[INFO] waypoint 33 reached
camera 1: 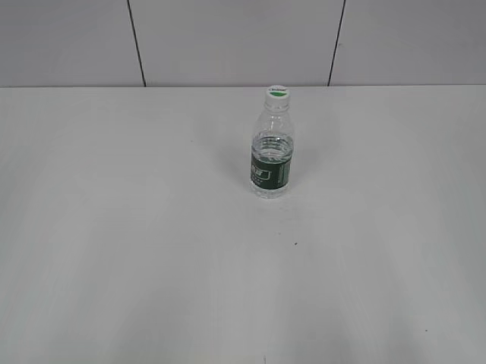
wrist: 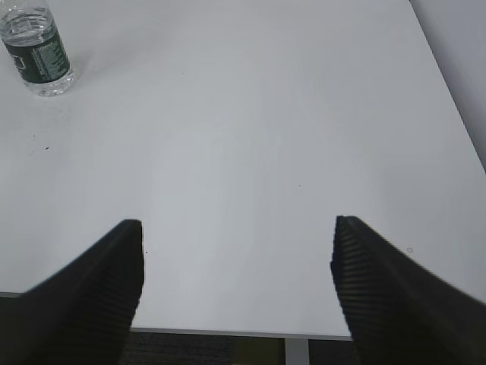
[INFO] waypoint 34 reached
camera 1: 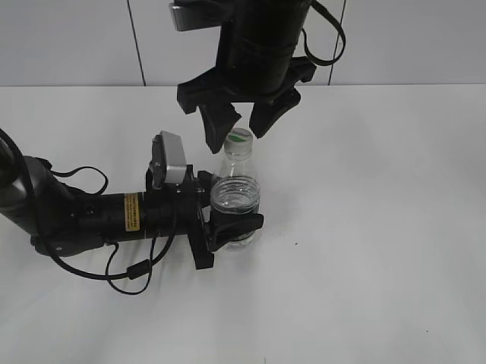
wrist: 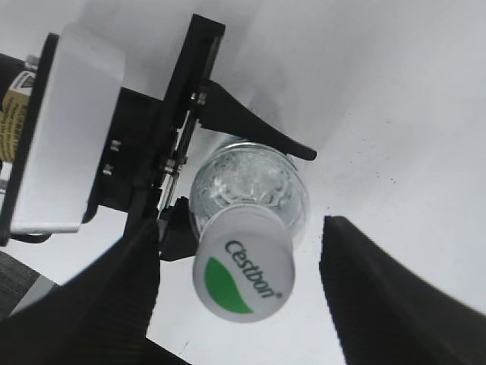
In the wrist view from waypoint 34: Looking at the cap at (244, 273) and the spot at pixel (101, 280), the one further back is the cap at (244, 273).
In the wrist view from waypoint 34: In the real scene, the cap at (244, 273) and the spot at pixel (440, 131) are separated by eight inches, point to point.
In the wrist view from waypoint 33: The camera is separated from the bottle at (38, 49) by sixteen inches.
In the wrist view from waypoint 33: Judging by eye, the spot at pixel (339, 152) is eighteen inches from the camera.
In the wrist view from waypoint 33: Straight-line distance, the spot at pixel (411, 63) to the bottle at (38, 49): twenty inches.
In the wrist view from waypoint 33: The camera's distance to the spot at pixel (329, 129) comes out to eighteen inches.
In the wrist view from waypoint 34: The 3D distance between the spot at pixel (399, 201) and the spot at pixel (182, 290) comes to seven inches.
